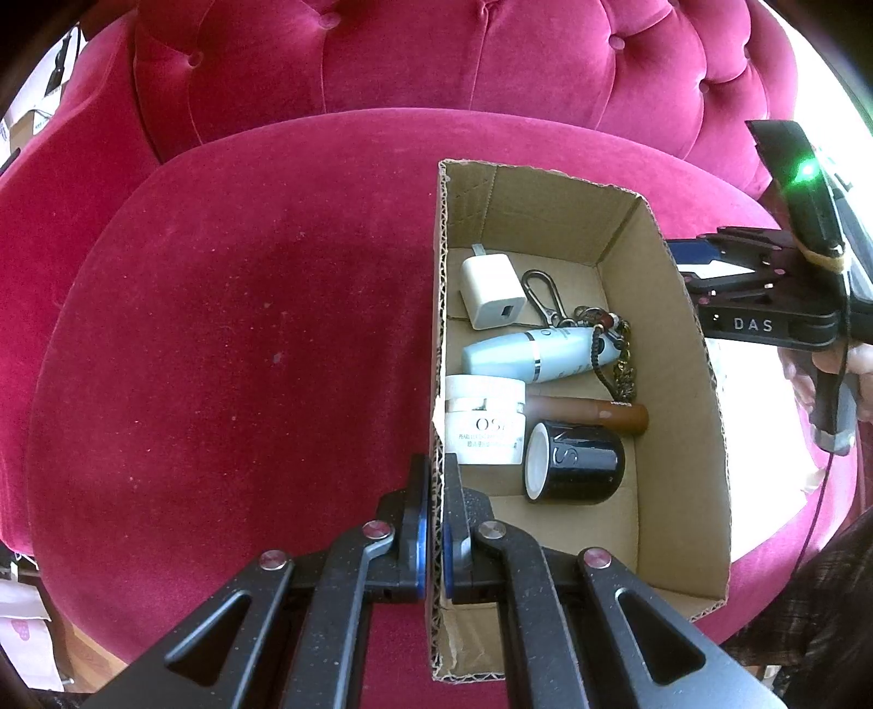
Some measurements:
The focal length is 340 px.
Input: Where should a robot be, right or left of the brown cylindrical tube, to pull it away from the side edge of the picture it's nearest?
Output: Left
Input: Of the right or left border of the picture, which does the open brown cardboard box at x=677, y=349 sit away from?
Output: Left
